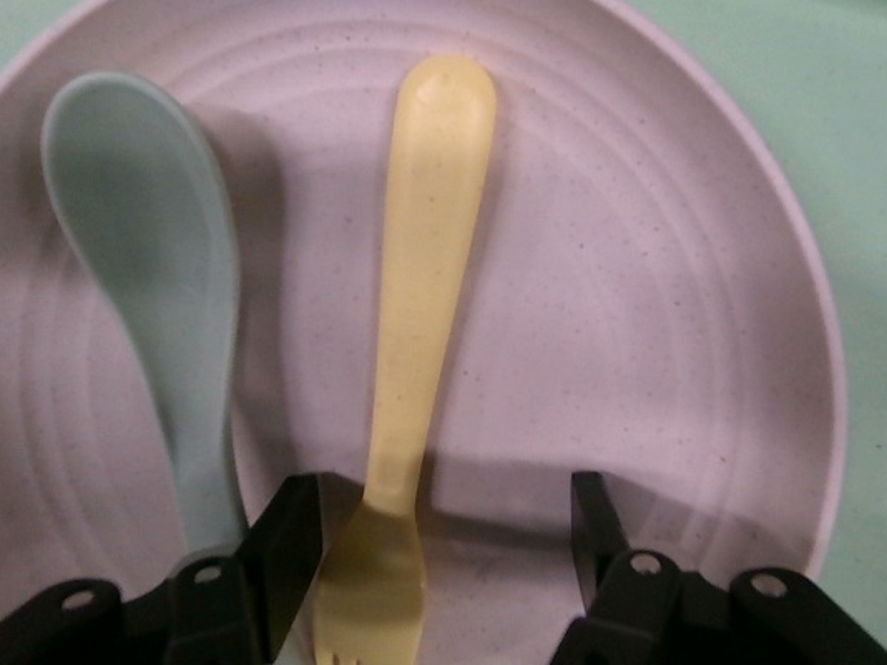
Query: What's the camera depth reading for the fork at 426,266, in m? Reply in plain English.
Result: It's 0.139 metres away.
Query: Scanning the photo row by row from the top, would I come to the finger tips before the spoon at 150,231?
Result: No.
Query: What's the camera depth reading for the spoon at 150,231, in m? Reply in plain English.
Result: It's 0.138 metres away.
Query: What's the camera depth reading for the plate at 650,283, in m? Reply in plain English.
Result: It's 0.142 metres away.
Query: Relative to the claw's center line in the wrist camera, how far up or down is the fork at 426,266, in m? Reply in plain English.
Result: Shift 0.063 metres up to line up.
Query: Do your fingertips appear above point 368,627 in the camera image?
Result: Yes.
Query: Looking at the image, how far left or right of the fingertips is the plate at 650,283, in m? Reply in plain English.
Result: Looks like 0.047 metres right.
